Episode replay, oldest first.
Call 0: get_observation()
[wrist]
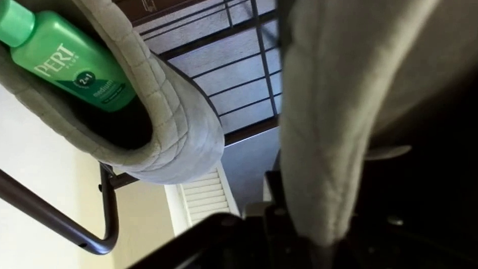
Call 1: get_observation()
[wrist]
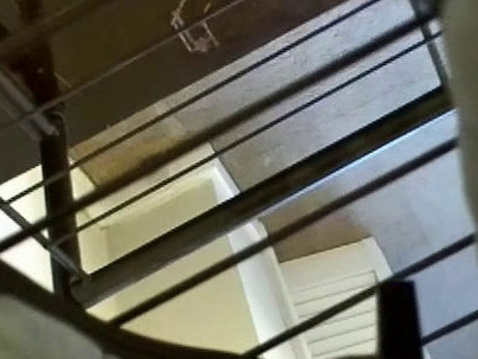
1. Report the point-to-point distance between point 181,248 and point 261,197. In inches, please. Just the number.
1.7
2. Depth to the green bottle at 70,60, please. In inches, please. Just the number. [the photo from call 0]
8.7
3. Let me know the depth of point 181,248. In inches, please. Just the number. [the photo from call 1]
16.1
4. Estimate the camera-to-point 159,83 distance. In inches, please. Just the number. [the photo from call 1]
20.8
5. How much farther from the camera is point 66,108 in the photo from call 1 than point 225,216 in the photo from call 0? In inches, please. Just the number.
16.1
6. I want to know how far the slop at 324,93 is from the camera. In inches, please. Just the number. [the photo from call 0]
3.9
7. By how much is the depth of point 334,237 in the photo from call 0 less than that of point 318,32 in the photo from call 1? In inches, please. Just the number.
16.3
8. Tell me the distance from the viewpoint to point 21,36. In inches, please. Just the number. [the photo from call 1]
19.4
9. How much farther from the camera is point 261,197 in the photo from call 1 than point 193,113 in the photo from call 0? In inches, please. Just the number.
4.5
